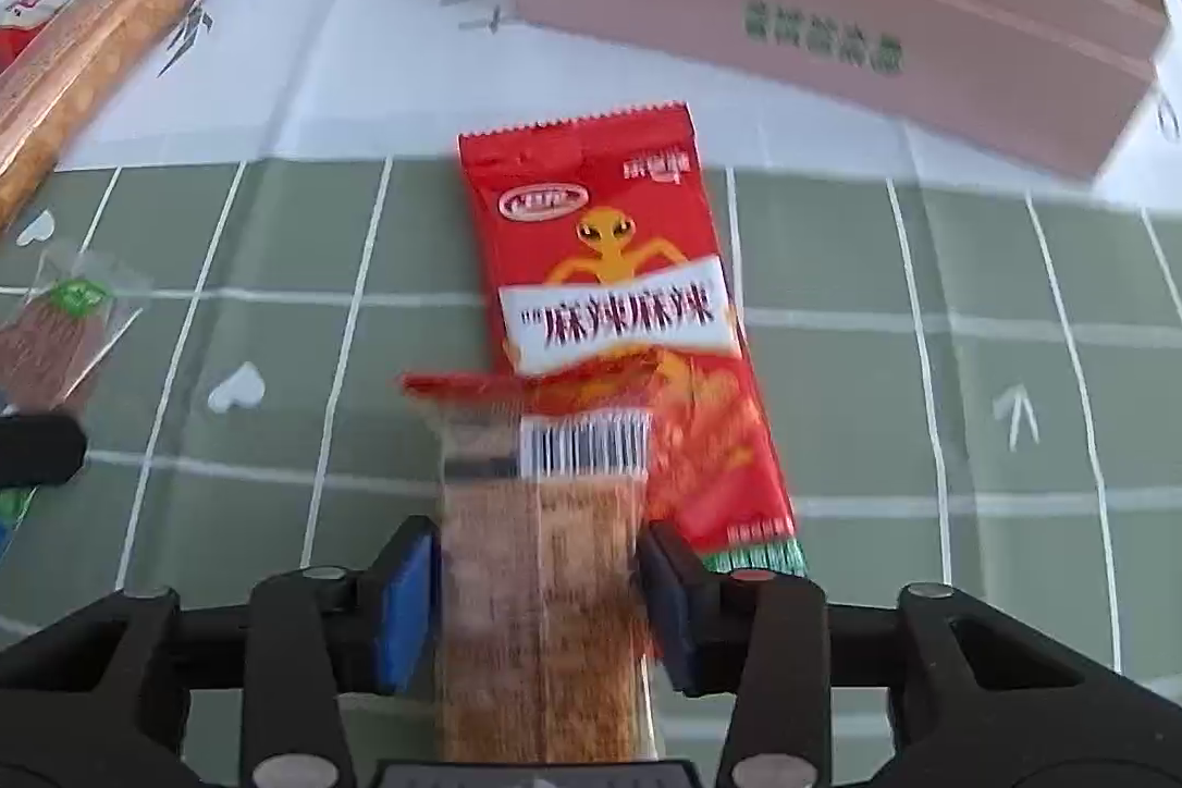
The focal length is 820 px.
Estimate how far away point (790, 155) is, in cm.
22.7
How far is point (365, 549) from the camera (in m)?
0.179
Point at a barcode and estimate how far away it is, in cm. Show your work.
Pixel: (600, 445)
Opposite edges: (520, 445), (647, 441)
Apparent size = √((647 − 520)² + (445 − 441)²) = 127 px
True size ≈ 2.2 cm
Depth = focal length × true size ÷ apparent size = 820 × 2.2 ÷ 127 = 14.2 cm
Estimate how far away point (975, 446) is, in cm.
17.9
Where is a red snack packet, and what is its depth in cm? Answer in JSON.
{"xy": [593, 219], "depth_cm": 20.3}
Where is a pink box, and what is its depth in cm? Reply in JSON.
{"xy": [1029, 62], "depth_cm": 19.2}
